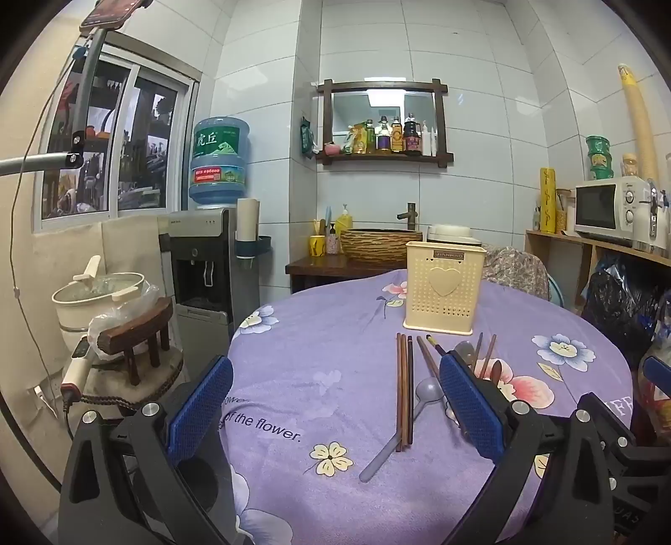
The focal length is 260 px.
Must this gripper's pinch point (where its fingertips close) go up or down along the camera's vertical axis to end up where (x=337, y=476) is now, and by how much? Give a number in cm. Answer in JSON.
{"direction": "down", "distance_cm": 12.6}

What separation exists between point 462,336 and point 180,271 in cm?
107.4

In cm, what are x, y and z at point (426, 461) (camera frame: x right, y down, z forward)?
(8.0, 16.0, 17.7)

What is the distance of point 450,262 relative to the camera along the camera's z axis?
40.2 cm

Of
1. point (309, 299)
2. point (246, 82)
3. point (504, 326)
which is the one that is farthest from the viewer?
point (246, 82)

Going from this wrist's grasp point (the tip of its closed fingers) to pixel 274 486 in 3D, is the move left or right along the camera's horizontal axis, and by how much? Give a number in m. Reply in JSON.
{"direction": "left", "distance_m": 0.051}

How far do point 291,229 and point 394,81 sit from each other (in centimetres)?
107.8

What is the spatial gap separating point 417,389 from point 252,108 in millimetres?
1334

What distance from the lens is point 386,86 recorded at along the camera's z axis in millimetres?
1165

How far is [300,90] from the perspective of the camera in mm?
1055

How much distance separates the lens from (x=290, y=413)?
0.809 ft

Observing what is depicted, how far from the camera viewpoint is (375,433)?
220 millimetres

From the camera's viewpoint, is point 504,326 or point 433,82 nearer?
point 504,326

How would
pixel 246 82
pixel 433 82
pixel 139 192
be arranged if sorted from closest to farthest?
pixel 139 192 < pixel 246 82 < pixel 433 82

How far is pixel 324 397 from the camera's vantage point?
275 millimetres

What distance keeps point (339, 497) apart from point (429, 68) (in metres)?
1.858

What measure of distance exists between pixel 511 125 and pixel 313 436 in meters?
1.783

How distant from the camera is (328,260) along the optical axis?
119.6 centimetres

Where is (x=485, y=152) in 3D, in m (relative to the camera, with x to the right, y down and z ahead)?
(0.867, -0.749, 1.185)

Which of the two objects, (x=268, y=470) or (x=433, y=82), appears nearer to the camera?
(x=268, y=470)

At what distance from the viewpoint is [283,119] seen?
1.010 meters

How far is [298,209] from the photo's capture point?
3.973 ft

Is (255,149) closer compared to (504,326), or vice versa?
(504,326)

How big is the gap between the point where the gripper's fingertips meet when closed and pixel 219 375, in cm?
6.2

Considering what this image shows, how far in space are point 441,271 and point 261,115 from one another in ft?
3.712

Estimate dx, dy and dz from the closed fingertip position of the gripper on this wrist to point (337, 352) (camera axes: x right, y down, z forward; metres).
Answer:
(0.003, 0.073, 0.250)

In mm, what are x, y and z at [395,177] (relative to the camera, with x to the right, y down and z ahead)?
(332, -586, 1345)
